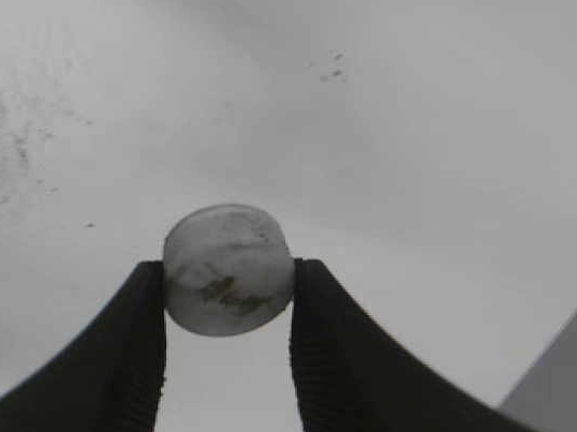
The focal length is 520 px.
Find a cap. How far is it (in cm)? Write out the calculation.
Position in the image: (228, 269)
Opposite edges: (165, 276), (294, 264)
Size in pixels = √((294 − 165)² + (276 − 264)²) = 130 px
True size ≈ 2.8 cm
Distance = focal length × true size ÷ size in pixels = 520 × 2.8 ÷ 130 = 11.2 cm
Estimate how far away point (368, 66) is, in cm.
30.5
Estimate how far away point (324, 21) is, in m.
0.29
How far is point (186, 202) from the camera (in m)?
0.32
